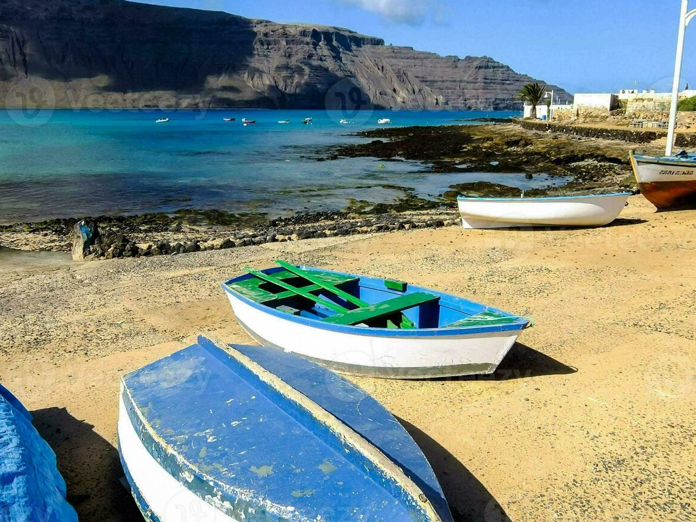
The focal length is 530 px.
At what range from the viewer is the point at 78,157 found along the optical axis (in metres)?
46.2

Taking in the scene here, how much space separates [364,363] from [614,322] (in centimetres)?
467

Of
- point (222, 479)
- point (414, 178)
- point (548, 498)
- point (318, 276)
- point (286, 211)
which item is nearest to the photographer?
point (222, 479)

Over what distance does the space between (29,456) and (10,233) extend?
1811cm

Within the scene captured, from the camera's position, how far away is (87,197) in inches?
1076

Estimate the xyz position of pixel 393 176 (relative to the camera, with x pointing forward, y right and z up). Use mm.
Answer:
(34477, 2937, 5424)

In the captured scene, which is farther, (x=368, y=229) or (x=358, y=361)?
(x=368, y=229)

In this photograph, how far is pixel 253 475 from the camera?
11.7 feet

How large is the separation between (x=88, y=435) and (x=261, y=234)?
12431 millimetres

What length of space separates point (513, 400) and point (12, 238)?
1834 centimetres

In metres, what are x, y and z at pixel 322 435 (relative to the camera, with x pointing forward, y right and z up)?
(3.80, -0.18, -1.24)

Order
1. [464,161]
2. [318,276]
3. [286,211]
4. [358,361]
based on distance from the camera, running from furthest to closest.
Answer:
[464,161] → [286,211] → [318,276] → [358,361]

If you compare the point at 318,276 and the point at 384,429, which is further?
the point at 318,276

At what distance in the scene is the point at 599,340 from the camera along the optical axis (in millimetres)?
8356

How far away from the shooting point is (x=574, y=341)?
27.6 ft

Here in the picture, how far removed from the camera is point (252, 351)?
5.48 meters

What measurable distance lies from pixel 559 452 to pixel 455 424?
115 centimetres

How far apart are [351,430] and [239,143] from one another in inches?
2492

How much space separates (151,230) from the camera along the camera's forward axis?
772 inches

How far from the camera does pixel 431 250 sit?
14.3 metres

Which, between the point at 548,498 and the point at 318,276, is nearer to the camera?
the point at 548,498

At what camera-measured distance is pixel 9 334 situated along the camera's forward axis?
922cm

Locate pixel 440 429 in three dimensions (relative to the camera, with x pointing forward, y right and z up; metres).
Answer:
(6.18, 1.06, -1.94)
